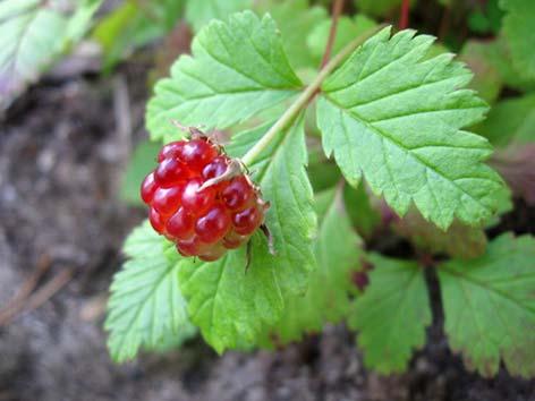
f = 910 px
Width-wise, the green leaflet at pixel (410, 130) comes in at 3 cm.
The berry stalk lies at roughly 13 cm from the camera.
